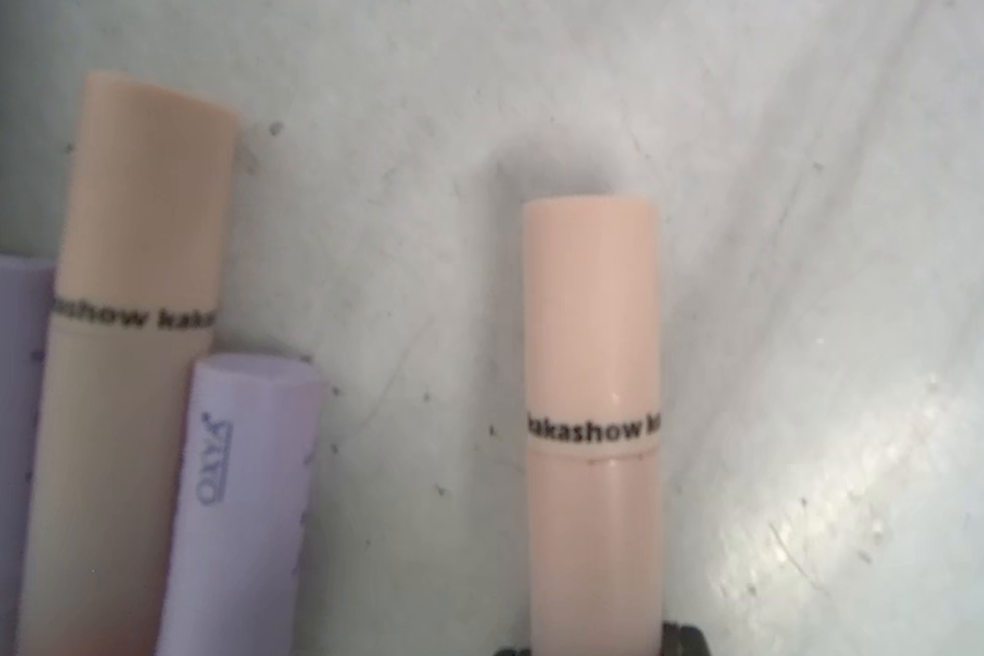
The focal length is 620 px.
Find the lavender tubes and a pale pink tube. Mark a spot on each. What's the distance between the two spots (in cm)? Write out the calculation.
Lavender tubes: pixel (233, 578), depth: about 8.4 cm
Pale pink tube: pixel (590, 435), depth: about 7.6 cm
Offset across the image: about 5.2 cm
Depth offset = 8.4 - 7.6 = 0.8 cm
Distance = sqrt(offset across the image^2 + depth offset^2) = sqrt(5.2^2 + 0.8^2) = 5.3 cm
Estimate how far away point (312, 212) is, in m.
0.091
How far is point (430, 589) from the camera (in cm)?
9.6
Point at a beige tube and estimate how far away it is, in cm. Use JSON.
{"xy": [130, 386], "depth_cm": 8.2}
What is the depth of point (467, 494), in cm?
9.5
